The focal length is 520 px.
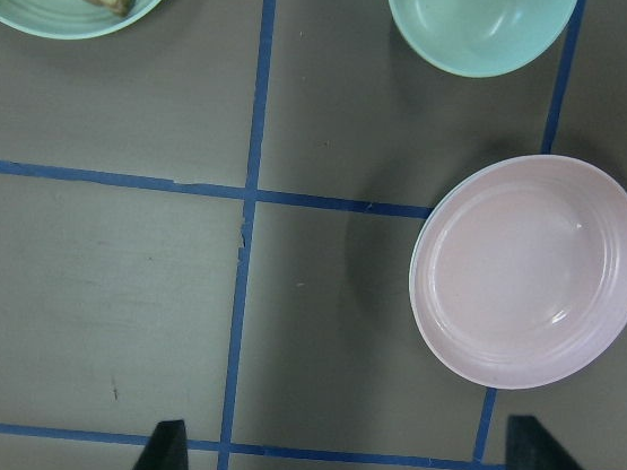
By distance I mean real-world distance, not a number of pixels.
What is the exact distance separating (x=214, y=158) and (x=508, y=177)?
9.56 inches

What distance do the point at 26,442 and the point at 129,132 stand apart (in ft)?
0.997

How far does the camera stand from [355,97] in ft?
1.403

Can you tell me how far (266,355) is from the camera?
47.0 cm

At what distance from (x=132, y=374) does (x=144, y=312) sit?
61 mm

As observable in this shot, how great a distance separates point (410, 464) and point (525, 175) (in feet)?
0.952

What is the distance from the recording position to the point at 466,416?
49.4 centimetres

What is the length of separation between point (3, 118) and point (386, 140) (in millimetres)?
312

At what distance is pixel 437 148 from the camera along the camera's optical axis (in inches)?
17.32

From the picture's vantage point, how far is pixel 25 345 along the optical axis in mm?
457

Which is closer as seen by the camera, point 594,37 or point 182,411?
point 594,37

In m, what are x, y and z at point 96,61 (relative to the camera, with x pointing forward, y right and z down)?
(0.411, -0.172, -0.137)

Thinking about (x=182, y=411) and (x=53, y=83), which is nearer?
(x=53, y=83)

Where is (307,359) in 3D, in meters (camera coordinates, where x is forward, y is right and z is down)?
(0.474, -0.005, 0.113)

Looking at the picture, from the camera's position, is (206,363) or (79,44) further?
(206,363)

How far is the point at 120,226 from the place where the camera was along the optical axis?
439 millimetres

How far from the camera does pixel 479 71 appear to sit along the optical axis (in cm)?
38.8

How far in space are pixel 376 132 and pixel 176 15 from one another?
183 millimetres

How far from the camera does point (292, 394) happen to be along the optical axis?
48.0 cm

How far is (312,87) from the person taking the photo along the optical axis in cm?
42.4

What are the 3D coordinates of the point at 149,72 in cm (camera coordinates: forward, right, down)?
(41.5, -13.1, -12.9)
